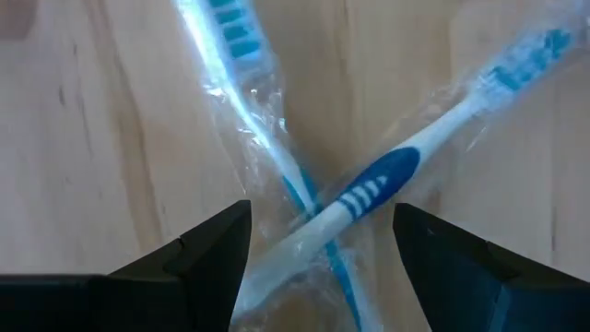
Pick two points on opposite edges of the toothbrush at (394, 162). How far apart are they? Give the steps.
Real size ≈ 1.3 cm
Edge pixels: (387, 153), (409, 179)
Size in the image = √((409 − 387)² + (179 − 153)²) = 34 px
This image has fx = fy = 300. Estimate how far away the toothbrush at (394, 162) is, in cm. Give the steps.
Distance from the camera = focal length × real size / size in the image = 300 × 1.3 / 34 = 11.5 cm
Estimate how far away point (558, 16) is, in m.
0.121
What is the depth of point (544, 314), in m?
0.050
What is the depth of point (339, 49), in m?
0.115
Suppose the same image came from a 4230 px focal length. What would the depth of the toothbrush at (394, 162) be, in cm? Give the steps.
Distance from the camera = focal length × real size / size in the image = 4230 × 1.3 / 34 = 161.7 cm
